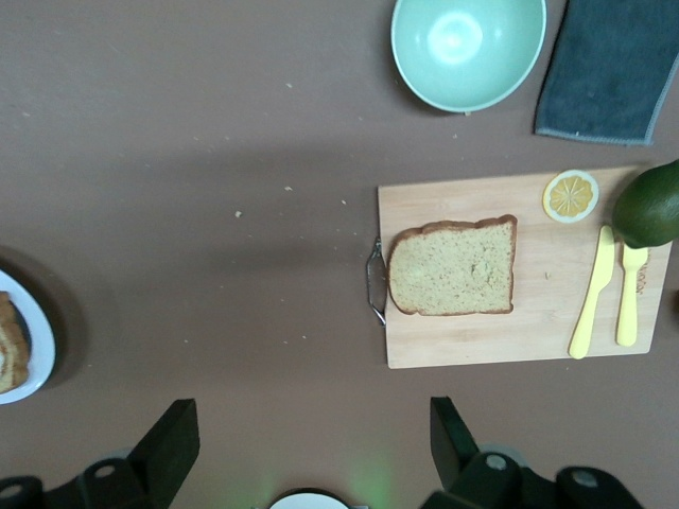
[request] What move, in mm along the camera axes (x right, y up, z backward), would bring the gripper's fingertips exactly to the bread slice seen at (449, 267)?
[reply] [132, 47, -299]
